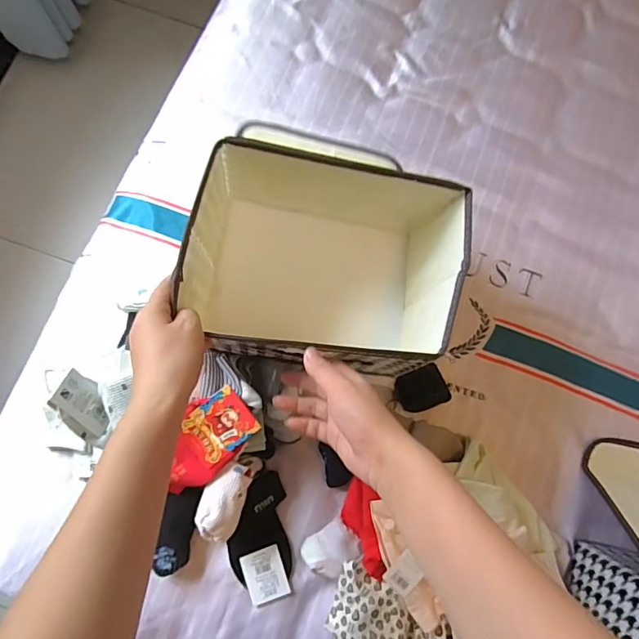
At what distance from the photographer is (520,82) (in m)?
0.800

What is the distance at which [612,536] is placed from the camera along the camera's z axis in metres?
0.610

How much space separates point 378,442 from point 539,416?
418mm

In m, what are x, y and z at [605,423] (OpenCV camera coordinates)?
(0.410, 0.150, 0.664)

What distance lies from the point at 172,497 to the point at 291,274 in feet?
1.041

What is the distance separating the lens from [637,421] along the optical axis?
0.659 m

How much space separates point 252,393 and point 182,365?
0.206 metres

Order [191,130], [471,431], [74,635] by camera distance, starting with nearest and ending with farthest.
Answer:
[74,635]
[471,431]
[191,130]

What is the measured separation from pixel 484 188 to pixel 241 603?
2.290ft

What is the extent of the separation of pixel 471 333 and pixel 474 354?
3.0cm

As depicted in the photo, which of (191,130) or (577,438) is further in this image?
(191,130)

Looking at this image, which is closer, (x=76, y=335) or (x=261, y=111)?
(x=76, y=335)

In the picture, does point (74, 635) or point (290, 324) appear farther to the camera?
point (290, 324)

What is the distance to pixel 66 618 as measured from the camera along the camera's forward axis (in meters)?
0.263

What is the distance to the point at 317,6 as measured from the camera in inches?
32.12

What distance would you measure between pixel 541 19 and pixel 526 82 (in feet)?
0.506

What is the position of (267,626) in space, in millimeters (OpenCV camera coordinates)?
(-66, 392, 591)

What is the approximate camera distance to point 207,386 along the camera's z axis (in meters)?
0.561

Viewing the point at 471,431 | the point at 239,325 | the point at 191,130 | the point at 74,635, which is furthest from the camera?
the point at 191,130

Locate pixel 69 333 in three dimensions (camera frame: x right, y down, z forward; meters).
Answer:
(-0.371, 0.021, 0.685)

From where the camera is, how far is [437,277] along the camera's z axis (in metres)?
0.511

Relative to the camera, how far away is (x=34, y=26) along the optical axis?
4.190 feet

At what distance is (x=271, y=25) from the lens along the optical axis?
800mm
